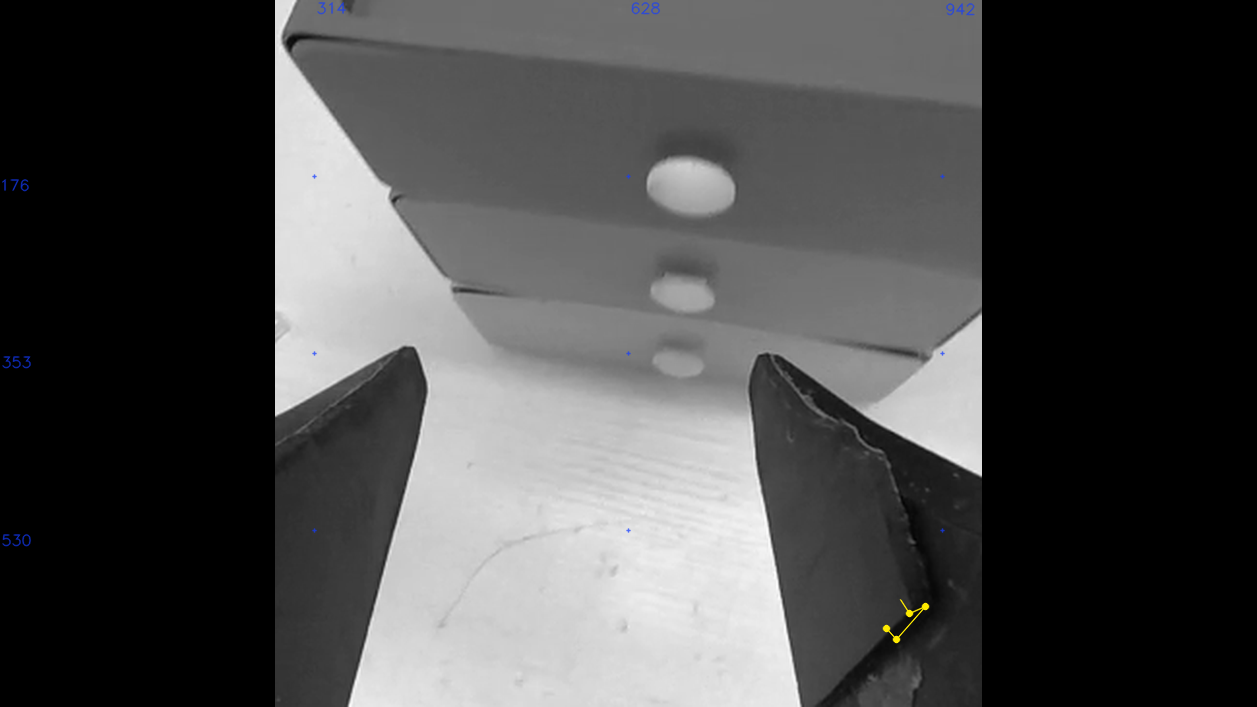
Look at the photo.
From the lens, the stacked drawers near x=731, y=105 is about 16.1 cm away.
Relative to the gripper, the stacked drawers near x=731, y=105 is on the right.
